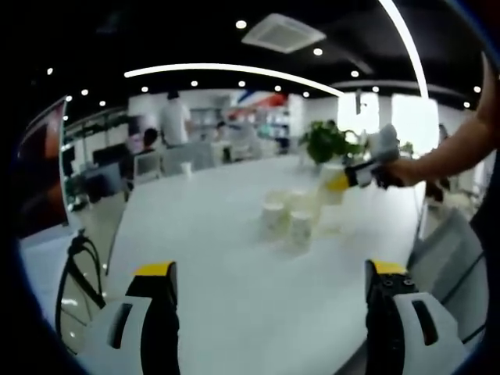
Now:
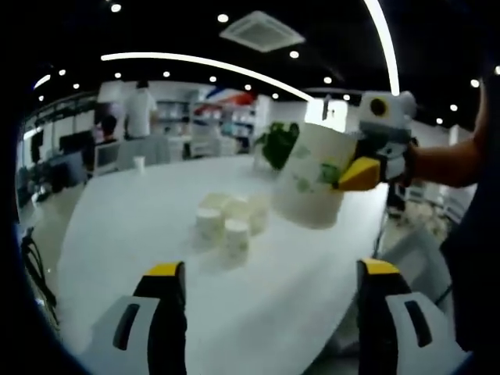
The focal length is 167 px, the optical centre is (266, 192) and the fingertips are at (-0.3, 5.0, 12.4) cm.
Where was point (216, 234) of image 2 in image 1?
[281, 224]
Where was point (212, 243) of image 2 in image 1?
[277, 232]
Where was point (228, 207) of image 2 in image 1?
[289, 200]
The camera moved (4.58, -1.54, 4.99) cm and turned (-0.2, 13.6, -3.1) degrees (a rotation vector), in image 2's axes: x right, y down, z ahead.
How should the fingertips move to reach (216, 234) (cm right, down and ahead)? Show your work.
Same point in image 1: (281, 224)
Lens distortion: too large to triangulate
Depth by eye ≈ 34.1 cm
Right of the camera ≈ -10.8 cm
Down from the camera ≈ 9.2 cm
From the fingertips = (right, down, depth) − fingertips = (-10.8, 9.2, 34.1) − (-0.3, 5.0, 12.4) = (-10.5, 4.2, 21.7) cm
Between the fingers? no
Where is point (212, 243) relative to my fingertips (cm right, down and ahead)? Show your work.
Same point in image 1: (277, 232)
Lens distortion: too large to triangulate
Depth by eye ≈ 34.3 cm
Right of the camera ≈ -12.1 cm
Down from the camera ≈ 11.3 cm
From the fingertips = (right, down, depth) − fingertips = (-12.1, 11.3, 34.3) − (-0.3, 5.0, 12.4) = (-11.8, 6.3, 21.9) cm
Between the fingers? no
